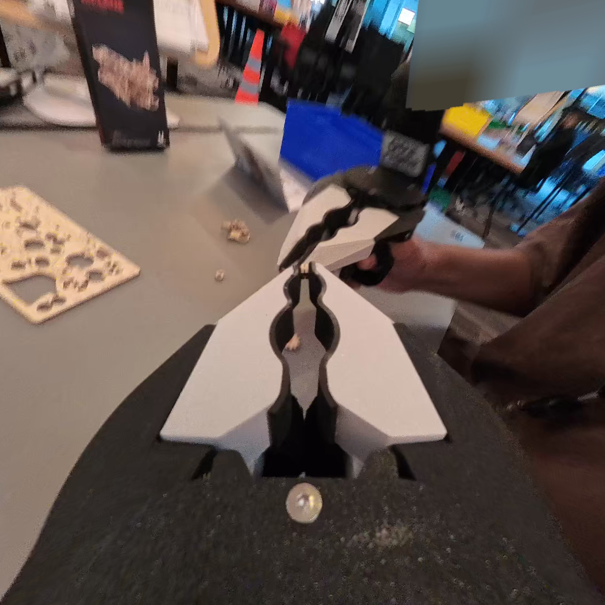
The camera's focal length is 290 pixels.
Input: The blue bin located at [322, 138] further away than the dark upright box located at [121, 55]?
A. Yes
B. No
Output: A. Yes
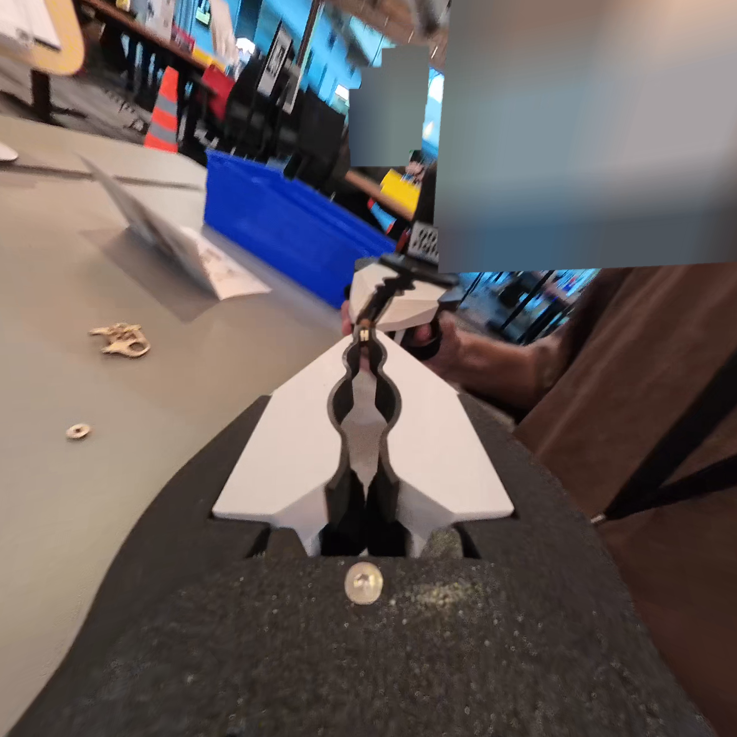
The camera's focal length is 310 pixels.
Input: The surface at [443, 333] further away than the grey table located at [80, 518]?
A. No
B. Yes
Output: B. Yes
